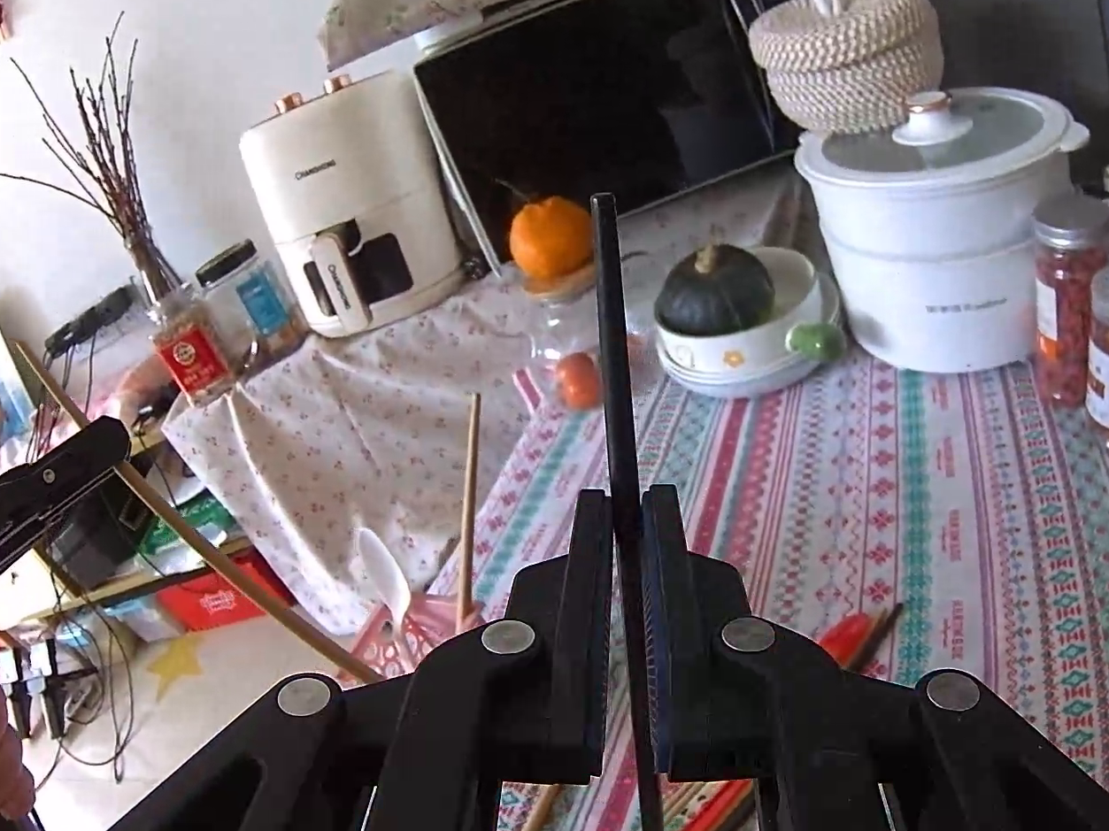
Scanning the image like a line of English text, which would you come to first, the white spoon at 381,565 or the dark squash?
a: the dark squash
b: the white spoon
b
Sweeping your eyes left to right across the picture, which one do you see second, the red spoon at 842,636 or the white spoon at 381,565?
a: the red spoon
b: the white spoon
a
